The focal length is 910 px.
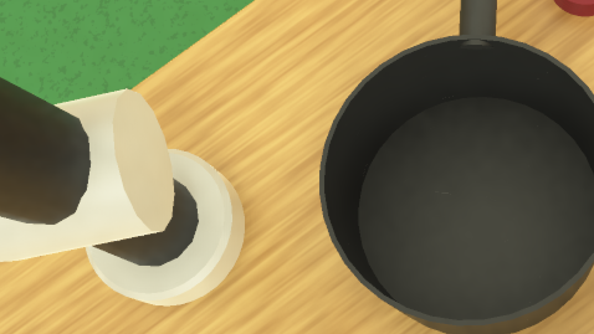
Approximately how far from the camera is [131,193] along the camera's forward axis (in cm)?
46.9

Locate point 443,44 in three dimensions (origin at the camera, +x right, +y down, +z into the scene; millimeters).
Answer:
(86, -73, 532)

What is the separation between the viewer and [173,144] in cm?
66.2

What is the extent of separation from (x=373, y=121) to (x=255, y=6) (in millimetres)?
153

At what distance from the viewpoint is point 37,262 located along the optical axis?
26.09 inches

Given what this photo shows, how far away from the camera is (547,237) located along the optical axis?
0.572 meters

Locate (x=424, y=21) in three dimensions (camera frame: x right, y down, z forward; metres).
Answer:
(0.090, -0.103, 0.640)

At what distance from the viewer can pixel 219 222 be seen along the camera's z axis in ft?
1.965

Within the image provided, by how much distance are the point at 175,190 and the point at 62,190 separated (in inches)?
5.14

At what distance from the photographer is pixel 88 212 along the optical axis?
47.1 cm

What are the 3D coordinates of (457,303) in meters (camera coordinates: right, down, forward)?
(0.103, 0.088, 0.576)

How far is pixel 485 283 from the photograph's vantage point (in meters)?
0.575

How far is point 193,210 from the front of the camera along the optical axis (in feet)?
1.958

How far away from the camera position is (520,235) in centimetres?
57.7
